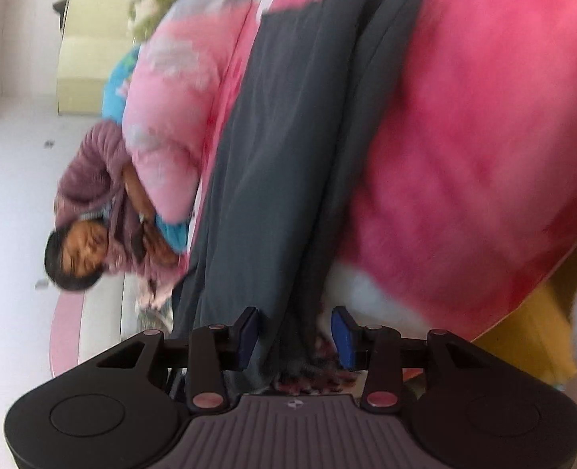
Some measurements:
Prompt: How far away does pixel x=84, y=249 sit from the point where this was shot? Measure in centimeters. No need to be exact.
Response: 70

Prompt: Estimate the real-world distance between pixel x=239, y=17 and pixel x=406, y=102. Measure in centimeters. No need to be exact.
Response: 51

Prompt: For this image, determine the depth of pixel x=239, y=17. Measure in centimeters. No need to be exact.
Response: 44

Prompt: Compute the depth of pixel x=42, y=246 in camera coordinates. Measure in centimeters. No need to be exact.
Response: 117

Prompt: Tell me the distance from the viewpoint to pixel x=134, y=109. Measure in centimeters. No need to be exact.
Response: 54

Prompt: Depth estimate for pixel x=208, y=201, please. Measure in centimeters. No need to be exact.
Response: 38

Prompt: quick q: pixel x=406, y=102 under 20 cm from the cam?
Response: Yes.

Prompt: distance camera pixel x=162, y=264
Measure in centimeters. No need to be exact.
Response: 82

